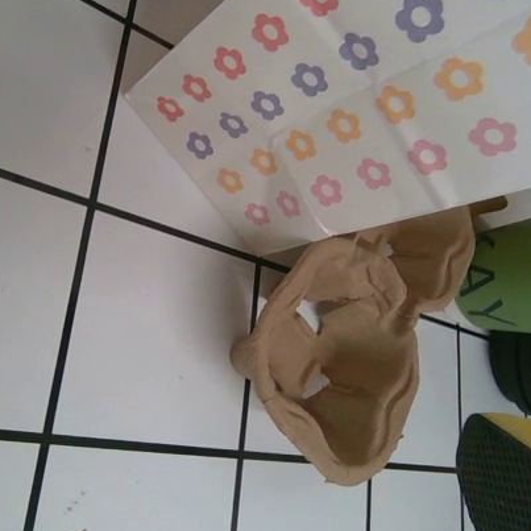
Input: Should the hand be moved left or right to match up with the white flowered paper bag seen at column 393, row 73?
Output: right
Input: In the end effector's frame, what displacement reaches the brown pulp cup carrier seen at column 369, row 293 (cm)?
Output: right by 9.1, down by 7.7, forward by 17.6
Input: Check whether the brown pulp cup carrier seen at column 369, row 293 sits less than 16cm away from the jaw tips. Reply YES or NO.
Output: NO.
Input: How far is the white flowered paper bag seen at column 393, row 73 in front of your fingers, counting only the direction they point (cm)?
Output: 11.1
